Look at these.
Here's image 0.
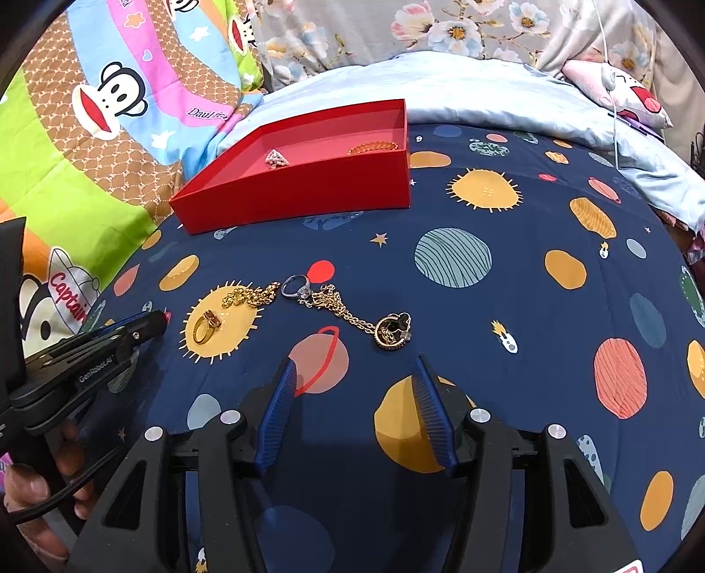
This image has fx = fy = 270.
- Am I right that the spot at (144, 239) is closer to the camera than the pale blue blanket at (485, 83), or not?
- Yes
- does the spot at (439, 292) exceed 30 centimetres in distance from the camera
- No
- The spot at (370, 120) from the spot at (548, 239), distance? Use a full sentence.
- The Euclidean distance from the spot at (370, 120) to the spot at (548, 239) measures 31.1 centimetres.
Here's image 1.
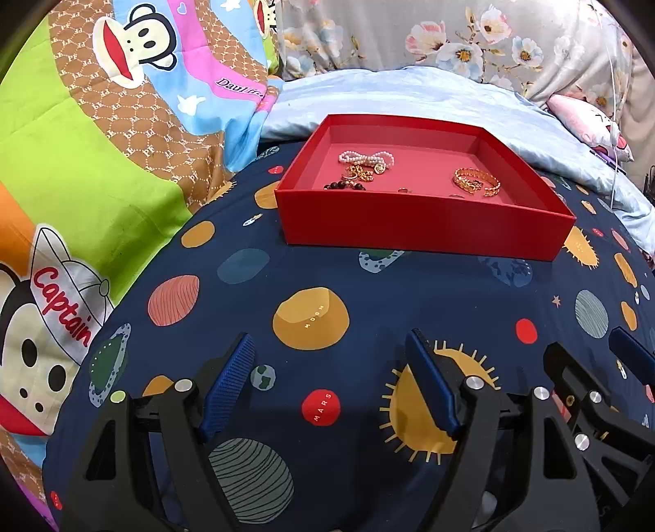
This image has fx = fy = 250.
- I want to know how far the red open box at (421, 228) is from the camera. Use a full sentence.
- The distance from the camera to the red open box at (421, 228) is 16.2 centimetres.
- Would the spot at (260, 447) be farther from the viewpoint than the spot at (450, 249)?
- No
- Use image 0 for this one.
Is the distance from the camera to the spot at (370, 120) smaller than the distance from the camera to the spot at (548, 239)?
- No
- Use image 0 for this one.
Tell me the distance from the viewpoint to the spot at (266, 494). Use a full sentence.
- The camera is separated from the spot at (266, 494) by 9.7 centimetres.
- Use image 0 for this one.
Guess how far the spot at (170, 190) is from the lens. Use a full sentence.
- The depth of the spot at (170, 190) is 36.0 centimetres.
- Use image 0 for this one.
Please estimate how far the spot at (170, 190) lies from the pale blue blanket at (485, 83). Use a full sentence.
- The 3D distance between the spot at (170, 190) and the pale blue blanket at (485, 83) comes to 75.3 centimetres.
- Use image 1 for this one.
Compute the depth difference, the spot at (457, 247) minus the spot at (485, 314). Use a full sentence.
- The offset in depth of the spot at (457, 247) relative to the spot at (485, 314) is 2.9 centimetres.
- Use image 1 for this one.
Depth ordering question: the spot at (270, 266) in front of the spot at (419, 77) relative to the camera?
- Yes
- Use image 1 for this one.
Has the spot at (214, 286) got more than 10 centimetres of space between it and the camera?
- Yes
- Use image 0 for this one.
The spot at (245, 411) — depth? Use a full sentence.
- The picture puts the spot at (245, 411) at a depth of 7.9 centimetres.
